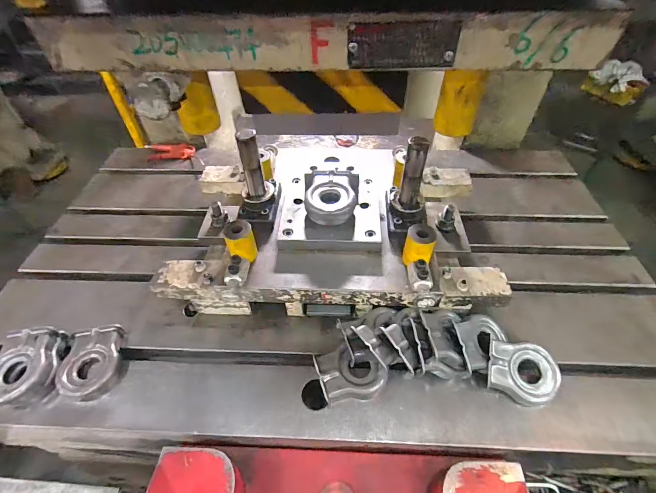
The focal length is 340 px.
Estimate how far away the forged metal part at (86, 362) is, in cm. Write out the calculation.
Edges: (91, 328), (90, 400)
Real size across the view ≈ 12.8 cm
Apparent size = √((91 - 90)² + (400 - 328)²) = 72 px
Distance from the camera = focal length · real size / apparent size = 340 · 12.8 / 72 = 60.4 cm
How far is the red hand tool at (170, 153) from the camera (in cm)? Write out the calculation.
Edges: (146, 148), (195, 148)
Real size across the view ≈ 15.1 cm
Apparent size = 195 - 146 = 49 px
Distance from the camera = focal length · real size / apparent size = 340 · 15.1 / 49 = 104.8 cm
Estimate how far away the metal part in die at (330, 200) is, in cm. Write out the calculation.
Edges: (304, 200), (357, 200)
Real size across the view ≈ 11.0 cm
Apparent size = 357 - 304 = 53 px
Distance from the camera = focal length · real size / apparent size = 340 · 11.0 / 53 = 70.6 cm
